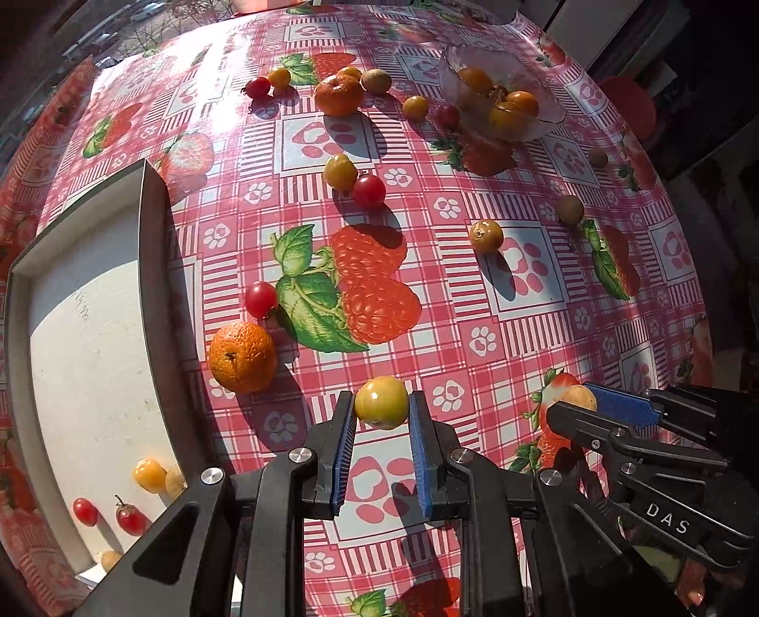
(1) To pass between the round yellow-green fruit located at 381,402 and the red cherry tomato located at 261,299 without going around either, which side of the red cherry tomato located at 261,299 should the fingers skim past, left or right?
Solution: Right.
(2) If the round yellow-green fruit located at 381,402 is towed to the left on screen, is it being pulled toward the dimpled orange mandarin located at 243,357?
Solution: Yes.
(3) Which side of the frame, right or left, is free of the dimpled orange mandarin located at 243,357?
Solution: Right.
